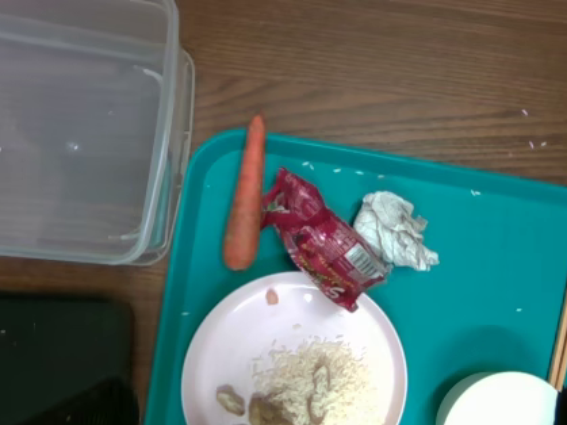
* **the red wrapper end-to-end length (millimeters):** 115
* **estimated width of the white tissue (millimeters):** 42
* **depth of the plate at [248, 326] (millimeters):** 375
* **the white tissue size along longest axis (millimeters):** 80
